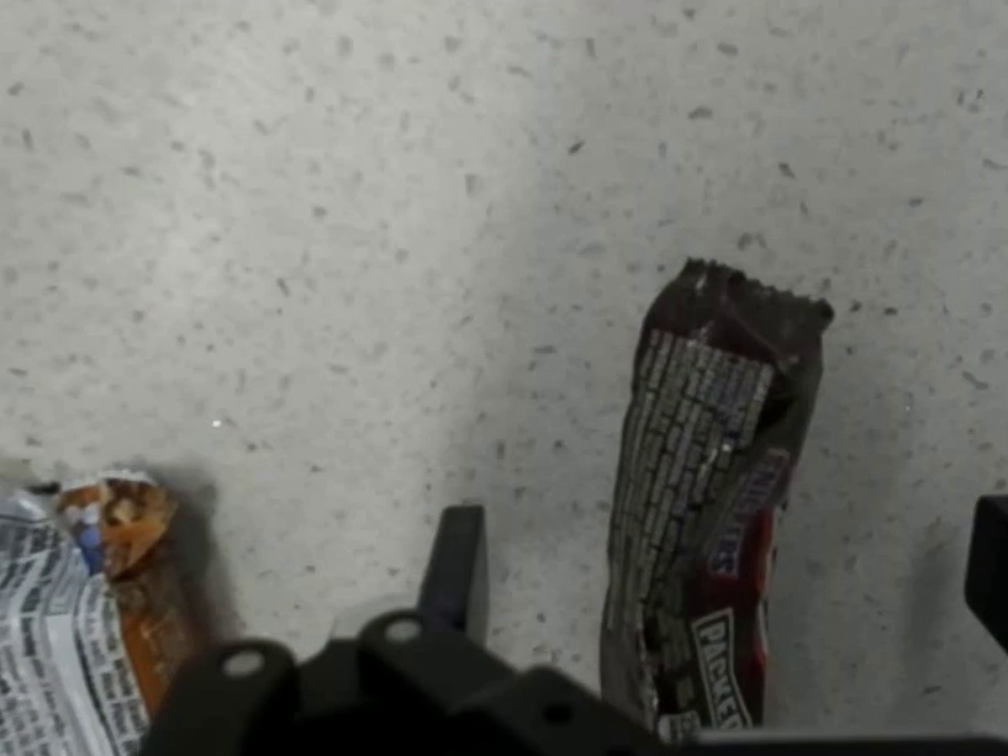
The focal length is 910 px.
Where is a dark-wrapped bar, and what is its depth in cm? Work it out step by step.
Pixel: (697, 486)
Edges: (614, 486), (777, 515)
Span in the image = sqrt((777 - 614)^2 + (515 - 486)^2) = 166 px
True span ≈ 2.7 cm
Depth = focal length * true span / span in the image = 910 * 2.7 / 166 = 14.8 cm
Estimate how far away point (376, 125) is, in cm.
15.0
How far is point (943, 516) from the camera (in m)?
0.18
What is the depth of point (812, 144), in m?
0.15
